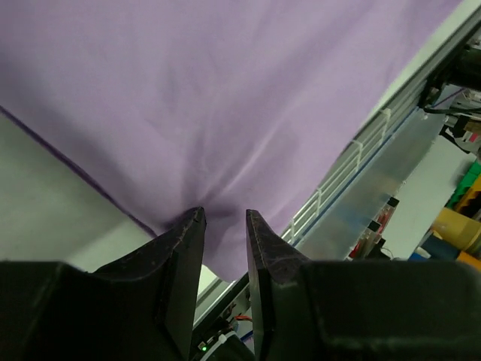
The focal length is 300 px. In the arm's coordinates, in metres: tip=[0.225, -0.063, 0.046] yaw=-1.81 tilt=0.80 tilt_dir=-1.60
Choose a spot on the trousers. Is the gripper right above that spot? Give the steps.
Trousers: pixel (226, 90)
Where the gripper would land: (200, 198)
Gap right in the picture ≈ 0.027 m
Gap up in the picture ≈ 0.051 m
Picture right, in the arm's axes = (cos(yaw), sin(yaw)) = (cos(-1.81), sin(-1.81)) = (-0.237, -0.972)
Picture up, in the arm's axes = (-sin(yaw), cos(yaw)) = (0.972, -0.237)
Move = gap right · picture right + gap up · picture up = 0.027 · (-0.237, -0.972) + 0.051 · (0.972, -0.237) = (0.043, -0.038) m
New position = tip + move = (0.225, -0.063) + (0.043, -0.038) = (0.268, -0.101) m
Distance to move = √(0.043² + (-0.038)²) = 0.057 m
Lined up (within 0.02 m)? 0.057 ≥ 0.02, so no
